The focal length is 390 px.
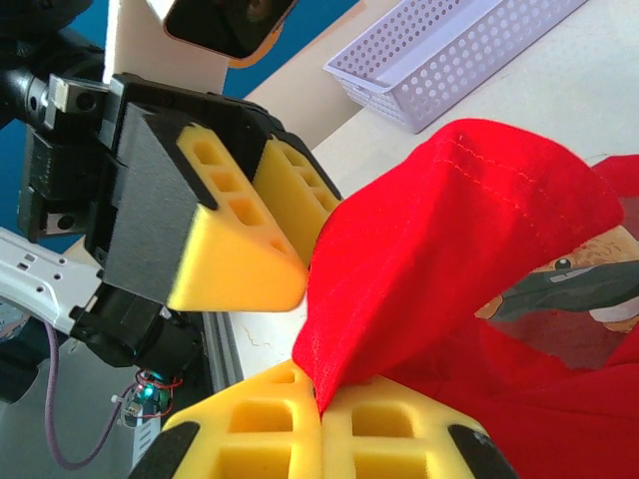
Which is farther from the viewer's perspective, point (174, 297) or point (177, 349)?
point (177, 349)

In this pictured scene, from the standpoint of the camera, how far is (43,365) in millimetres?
726

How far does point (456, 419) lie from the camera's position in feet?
0.214

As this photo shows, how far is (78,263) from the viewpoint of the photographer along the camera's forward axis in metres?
0.401

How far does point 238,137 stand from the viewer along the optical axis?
0.165m

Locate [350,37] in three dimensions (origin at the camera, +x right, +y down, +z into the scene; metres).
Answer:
(0.058, -0.350, 0.674)

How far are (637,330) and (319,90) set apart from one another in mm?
608

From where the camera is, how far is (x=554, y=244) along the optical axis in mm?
82

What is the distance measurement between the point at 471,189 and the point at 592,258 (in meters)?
0.232

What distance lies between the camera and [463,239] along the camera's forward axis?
80 mm

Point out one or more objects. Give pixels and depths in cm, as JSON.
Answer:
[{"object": "red t-shirt", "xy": [449, 230], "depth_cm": 7.9}]

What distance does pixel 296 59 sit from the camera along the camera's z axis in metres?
0.661

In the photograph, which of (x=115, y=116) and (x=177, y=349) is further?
(x=177, y=349)

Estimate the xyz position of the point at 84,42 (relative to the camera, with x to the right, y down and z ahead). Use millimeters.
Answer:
(-109, -92, 182)

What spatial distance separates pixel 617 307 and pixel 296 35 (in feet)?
1.975

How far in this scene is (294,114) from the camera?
2.306 ft

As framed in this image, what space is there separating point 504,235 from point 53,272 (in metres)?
0.426

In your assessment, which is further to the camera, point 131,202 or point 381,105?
point 381,105
